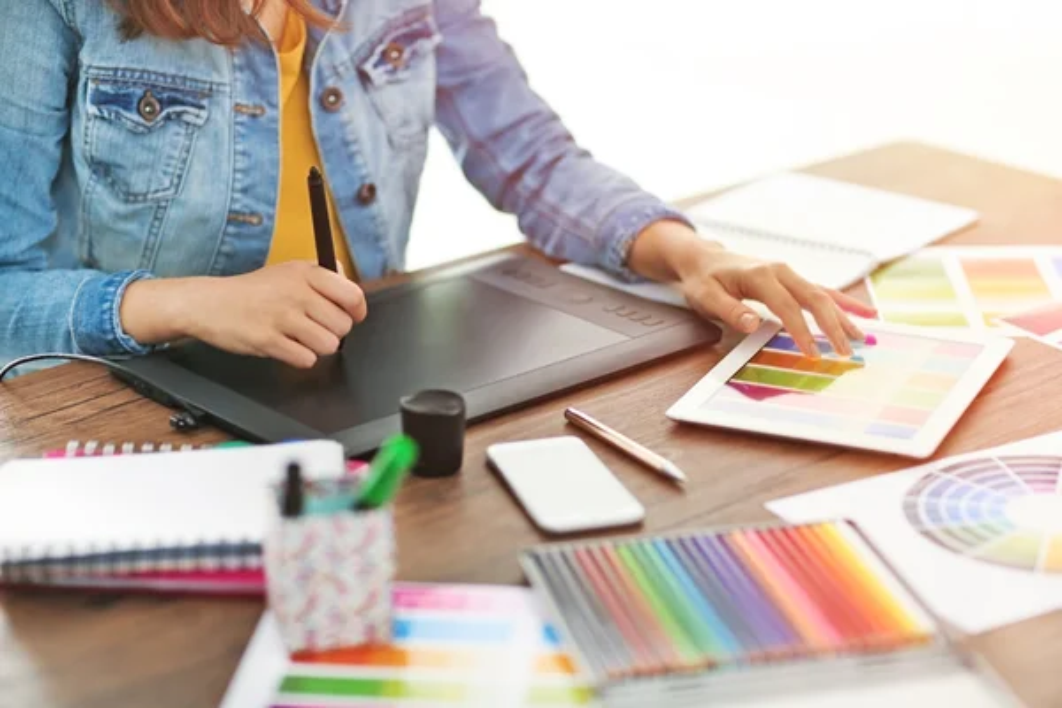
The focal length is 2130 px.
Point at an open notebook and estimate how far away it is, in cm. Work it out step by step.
Position in the image: (809, 230)
Opposite edges: (561, 266), (976, 213)
Apparent size = √((976 - 561)² + (266 - 213)²) = 418 px
Actual size ≈ 31.0 cm
Depth = focal length · actual size / apparent size = 2130 · 31.0 / 418 = 158.0 cm
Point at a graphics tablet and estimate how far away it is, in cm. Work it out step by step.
Position in the image: (430, 346)
Opposite edges: (138, 388), (717, 330)
Apparent size = √((717 - 138)² + (388 - 330)²) = 582 px
Actual size ≈ 35.9 cm
Depth = focal length · actual size / apparent size = 2130 · 35.9 / 582 = 131.4 cm
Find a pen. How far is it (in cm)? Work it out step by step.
Position in the image: (323, 225)
Opposite edges: (312, 167), (342, 347)
Apparent size = √((342 - 312)² + (347 - 167)²) = 182 px
Actual size ≈ 11.2 cm
Depth = focal length · actual size / apparent size = 2130 · 11.2 / 182 = 131.1 cm
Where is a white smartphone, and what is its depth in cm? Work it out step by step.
Position in the image: (563, 485)
Opposite edges: (487, 450), (641, 519)
Apparent size = √((641 - 487)² + (519 - 450)²) = 169 px
Actual size ≈ 9.2 cm
Depth = focal length · actual size / apparent size = 2130 · 9.2 / 169 = 116.0 cm
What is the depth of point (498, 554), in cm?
111.1
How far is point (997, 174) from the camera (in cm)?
170.2
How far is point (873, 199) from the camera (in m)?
1.640
